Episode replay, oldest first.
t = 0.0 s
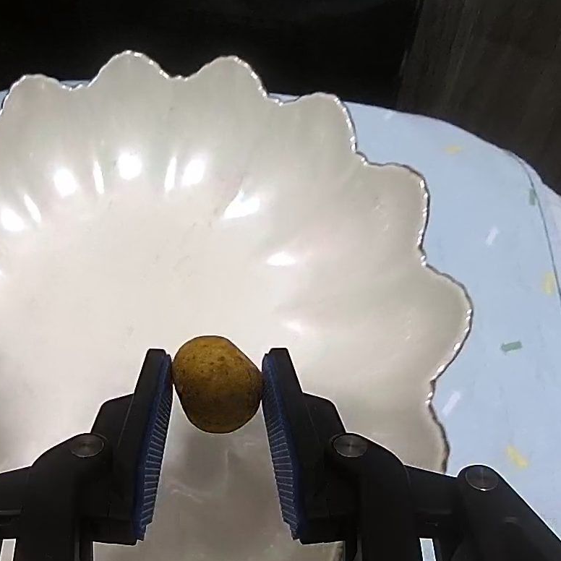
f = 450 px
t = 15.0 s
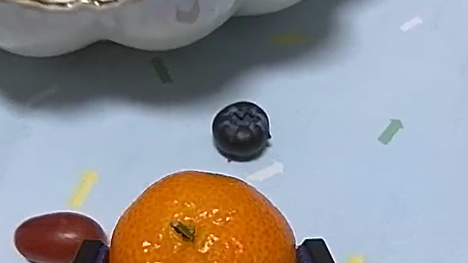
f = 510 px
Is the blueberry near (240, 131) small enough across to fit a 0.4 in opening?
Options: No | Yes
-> No
